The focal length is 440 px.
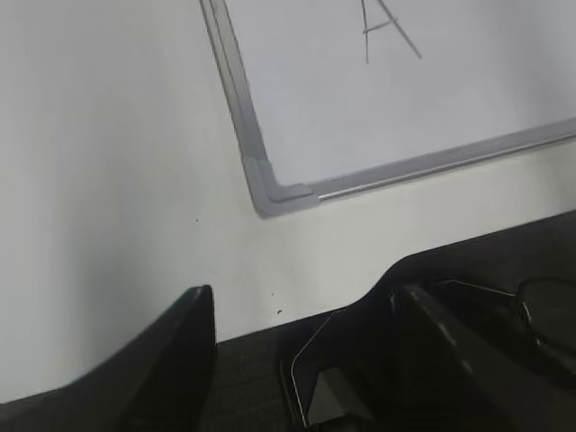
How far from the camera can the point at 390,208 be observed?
34.8cm

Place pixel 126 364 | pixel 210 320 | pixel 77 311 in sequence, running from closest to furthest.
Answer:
1. pixel 126 364
2. pixel 210 320
3. pixel 77 311

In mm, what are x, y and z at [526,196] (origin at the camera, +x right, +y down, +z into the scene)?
(191, -4, 358)

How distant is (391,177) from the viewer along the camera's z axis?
342 mm

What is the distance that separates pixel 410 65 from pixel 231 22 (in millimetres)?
148

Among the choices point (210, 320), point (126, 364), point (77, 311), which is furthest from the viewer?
point (77, 311)

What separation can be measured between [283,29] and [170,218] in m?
0.17

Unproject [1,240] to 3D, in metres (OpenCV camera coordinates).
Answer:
(-0.206, 0.028, 0.320)

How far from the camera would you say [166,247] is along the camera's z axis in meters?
0.33

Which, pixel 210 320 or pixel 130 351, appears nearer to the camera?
pixel 130 351

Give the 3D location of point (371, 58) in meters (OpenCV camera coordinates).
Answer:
(0.067, -0.116, 0.360)

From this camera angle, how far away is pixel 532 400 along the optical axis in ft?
0.23

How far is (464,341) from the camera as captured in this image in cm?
8.8

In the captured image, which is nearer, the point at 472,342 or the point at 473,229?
the point at 472,342

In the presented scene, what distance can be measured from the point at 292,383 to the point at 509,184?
71.4 centimetres

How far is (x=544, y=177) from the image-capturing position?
1.186 feet

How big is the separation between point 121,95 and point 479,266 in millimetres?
974

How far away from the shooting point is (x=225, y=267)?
33.0cm

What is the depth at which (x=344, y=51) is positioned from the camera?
0.36m

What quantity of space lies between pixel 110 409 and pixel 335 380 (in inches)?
32.13

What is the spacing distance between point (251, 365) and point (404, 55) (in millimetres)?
789

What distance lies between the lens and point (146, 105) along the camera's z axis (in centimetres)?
34.5
